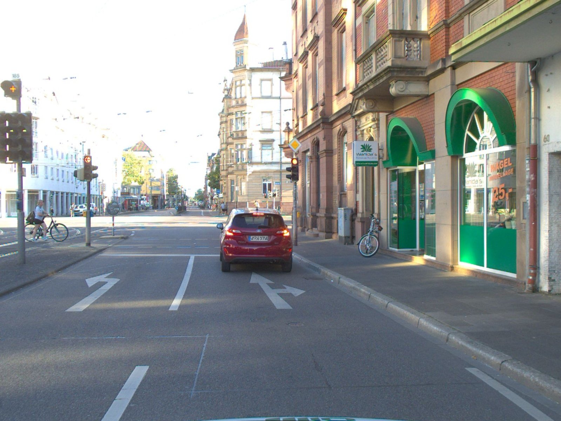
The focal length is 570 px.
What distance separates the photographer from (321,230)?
24.6 m

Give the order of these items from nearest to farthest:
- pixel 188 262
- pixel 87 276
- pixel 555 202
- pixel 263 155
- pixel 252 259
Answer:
pixel 555 202, pixel 87 276, pixel 252 259, pixel 188 262, pixel 263 155

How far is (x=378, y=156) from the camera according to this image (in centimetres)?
1672

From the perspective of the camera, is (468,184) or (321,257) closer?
(468,184)

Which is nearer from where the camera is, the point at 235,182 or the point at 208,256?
the point at 208,256

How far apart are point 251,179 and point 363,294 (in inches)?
2435

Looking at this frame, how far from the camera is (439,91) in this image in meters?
13.0

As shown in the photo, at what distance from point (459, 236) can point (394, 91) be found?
3608 mm

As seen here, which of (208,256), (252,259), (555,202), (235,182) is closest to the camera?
(555,202)

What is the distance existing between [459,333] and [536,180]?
3911mm

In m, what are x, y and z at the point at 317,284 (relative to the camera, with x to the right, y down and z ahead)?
(0.74, 1.41, 11.36)

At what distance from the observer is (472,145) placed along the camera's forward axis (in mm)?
12052

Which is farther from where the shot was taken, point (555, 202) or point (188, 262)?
point (188, 262)

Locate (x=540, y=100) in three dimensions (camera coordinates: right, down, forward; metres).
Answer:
(4.34, -1.75, 9.42)

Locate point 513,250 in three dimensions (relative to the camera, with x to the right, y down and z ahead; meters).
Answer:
(4.26, 0.69, 10.34)

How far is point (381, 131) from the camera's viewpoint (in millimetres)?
17050

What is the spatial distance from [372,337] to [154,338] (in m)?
2.58

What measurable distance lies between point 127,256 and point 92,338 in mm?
10255

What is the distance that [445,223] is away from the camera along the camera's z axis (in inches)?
500

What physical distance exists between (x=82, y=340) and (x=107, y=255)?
35.9 feet

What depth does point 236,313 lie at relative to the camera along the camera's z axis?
8.13 m

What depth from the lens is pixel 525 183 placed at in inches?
387

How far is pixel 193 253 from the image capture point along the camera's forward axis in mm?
17948
